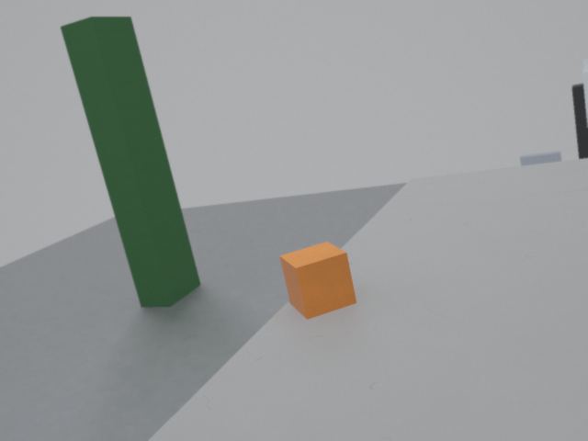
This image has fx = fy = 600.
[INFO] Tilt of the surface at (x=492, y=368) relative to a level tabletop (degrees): 0
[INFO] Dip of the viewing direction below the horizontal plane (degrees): 13
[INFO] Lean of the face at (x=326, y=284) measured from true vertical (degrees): 0
